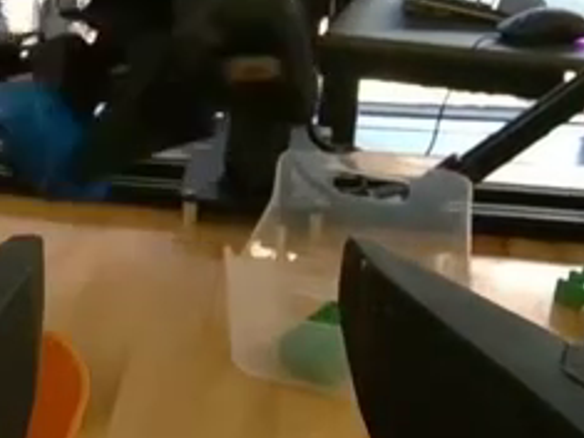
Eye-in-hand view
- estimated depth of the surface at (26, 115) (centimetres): 40
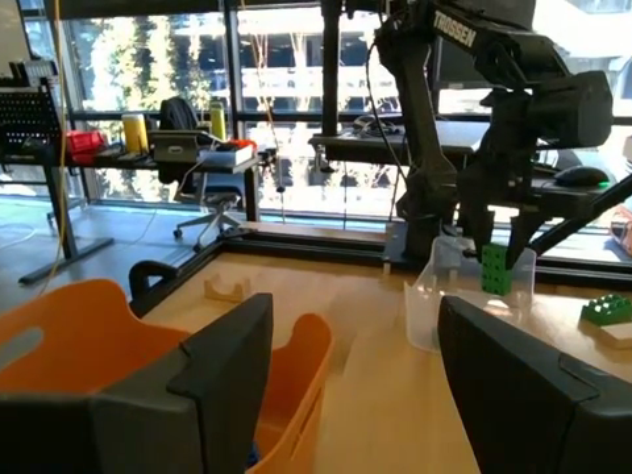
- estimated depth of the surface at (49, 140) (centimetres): 220
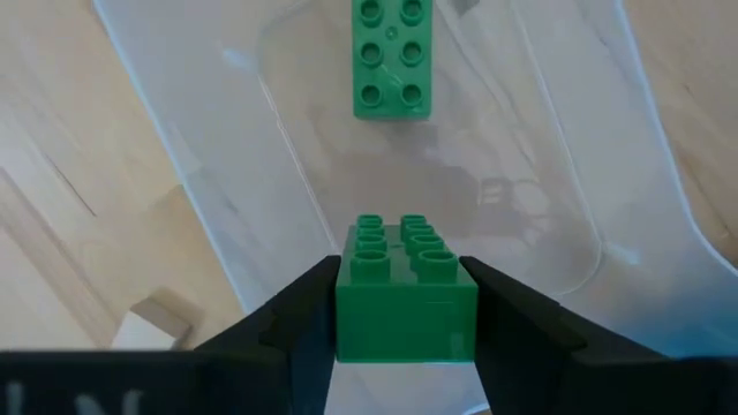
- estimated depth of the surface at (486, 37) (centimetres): 17
